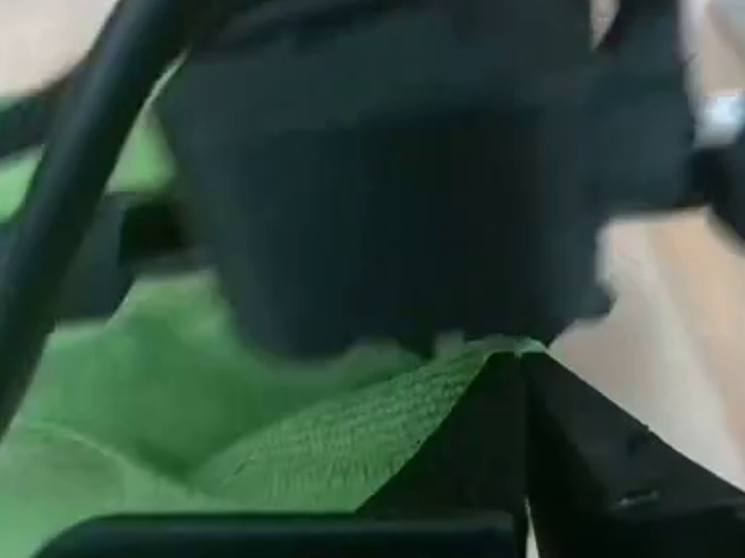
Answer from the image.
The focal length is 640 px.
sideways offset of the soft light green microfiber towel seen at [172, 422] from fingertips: left by 0.088 m
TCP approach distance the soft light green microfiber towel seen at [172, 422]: 0.054 m
